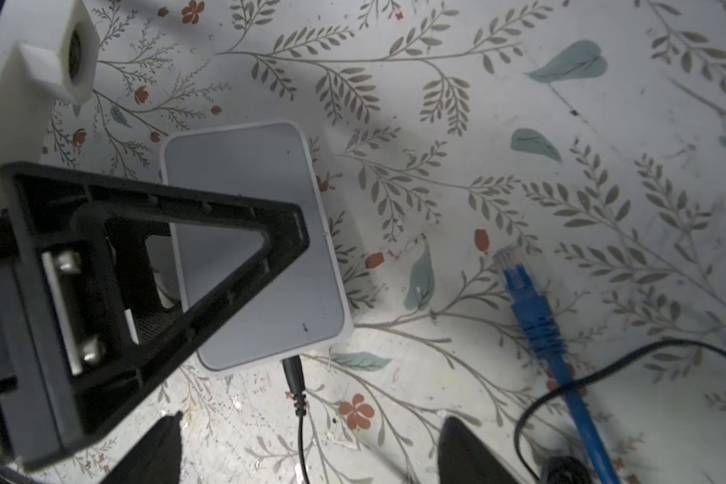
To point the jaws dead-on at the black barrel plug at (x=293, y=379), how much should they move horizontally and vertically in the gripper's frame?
left 0.6 centimeters and down 5.1 centimeters

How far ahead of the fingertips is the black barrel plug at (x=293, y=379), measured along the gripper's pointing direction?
6.4 centimeters

